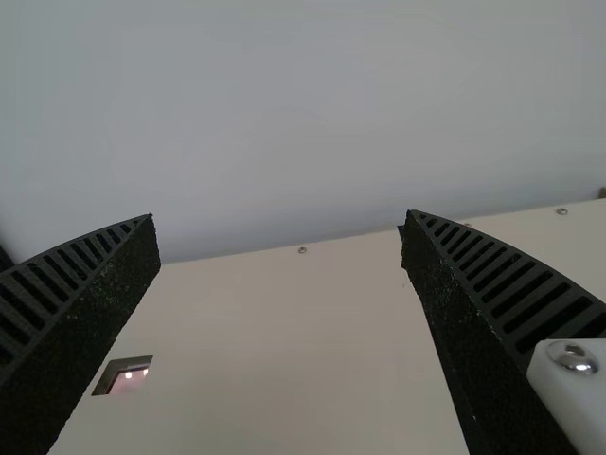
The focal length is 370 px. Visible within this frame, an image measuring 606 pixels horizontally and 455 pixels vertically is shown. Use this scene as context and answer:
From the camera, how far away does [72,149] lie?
59.6cm

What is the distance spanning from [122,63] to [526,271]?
58.7 centimetres

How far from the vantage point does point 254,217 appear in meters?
0.647

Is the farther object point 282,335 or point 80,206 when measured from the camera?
point 80,206

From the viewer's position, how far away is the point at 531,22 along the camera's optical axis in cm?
47.5

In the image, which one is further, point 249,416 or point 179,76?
point 179,76

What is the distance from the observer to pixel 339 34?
1.611ft

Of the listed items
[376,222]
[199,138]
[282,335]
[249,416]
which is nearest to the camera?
[249,416]

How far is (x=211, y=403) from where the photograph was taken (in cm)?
40.1

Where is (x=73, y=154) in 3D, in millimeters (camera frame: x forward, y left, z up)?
(600, 375, 119)

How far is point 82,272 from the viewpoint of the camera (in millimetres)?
88

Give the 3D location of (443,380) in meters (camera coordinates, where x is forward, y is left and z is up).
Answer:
(0.367, -0.139, -0.152)

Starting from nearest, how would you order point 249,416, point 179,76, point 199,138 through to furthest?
1. point 249,416
2. point 179,76
3. point 199,138

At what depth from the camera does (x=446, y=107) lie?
0.537 m

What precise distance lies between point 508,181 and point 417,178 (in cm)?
14.6

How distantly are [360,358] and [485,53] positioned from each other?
0.429 metres

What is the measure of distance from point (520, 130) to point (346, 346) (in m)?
0.411

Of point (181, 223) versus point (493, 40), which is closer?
point (493, 40)

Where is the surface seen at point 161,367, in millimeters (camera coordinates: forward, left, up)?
(457, 176, -173)

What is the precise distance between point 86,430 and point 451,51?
0.641 metres

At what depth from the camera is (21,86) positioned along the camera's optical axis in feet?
1.791

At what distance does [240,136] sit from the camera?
1.876ft

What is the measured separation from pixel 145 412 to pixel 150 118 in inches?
15.94
